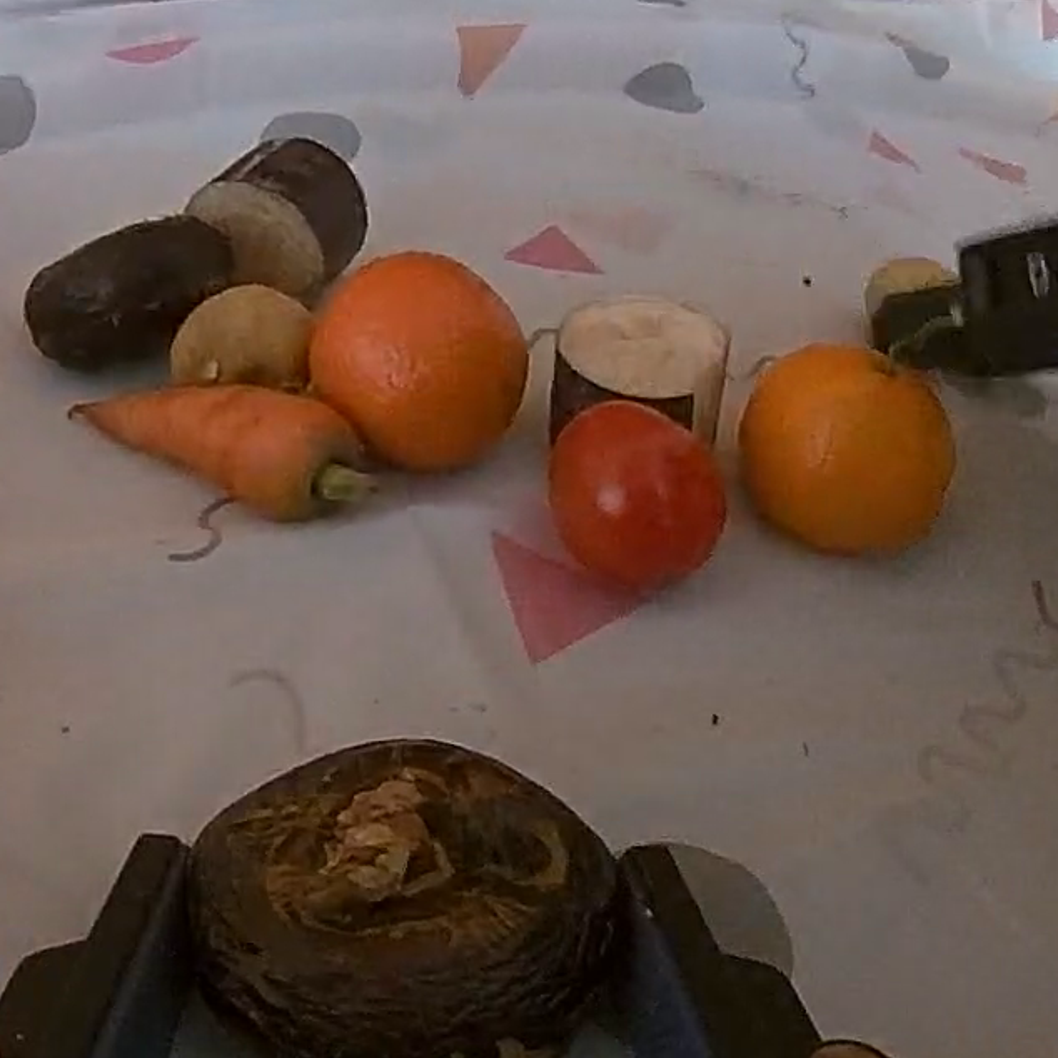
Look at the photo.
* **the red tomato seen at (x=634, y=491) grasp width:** 1 inch
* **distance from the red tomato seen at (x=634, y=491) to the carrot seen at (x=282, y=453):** 2 inches
